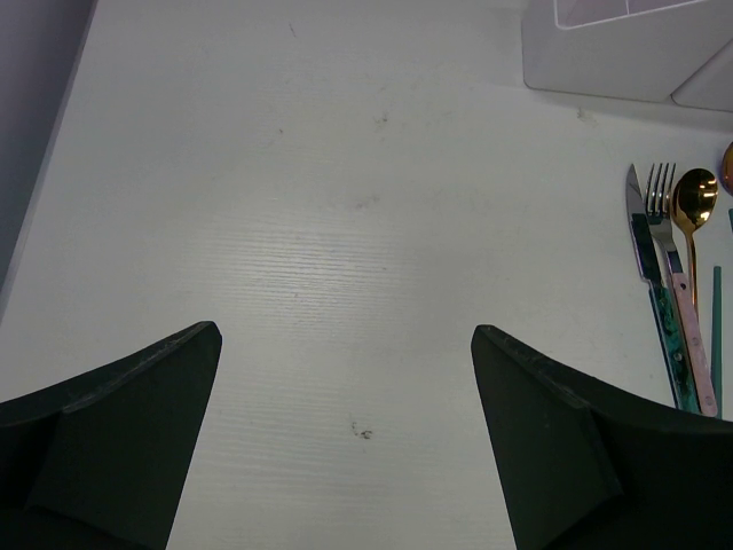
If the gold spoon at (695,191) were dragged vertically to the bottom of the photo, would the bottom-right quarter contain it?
Yes.

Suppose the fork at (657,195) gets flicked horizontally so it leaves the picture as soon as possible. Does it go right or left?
Right.

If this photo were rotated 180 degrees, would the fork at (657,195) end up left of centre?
Yes.

